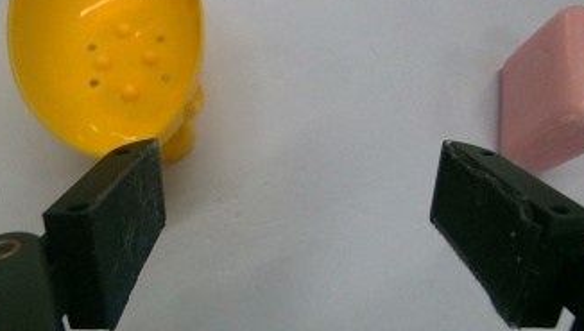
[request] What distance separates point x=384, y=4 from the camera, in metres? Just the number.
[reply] 0.261
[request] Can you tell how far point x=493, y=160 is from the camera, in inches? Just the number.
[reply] 3.7
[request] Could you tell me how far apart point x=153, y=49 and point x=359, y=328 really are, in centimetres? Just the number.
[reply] 15.9
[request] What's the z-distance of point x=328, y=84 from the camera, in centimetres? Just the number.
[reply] 22.3
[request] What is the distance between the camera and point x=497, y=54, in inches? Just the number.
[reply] 10.3
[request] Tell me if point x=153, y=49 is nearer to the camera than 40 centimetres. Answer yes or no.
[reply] yes
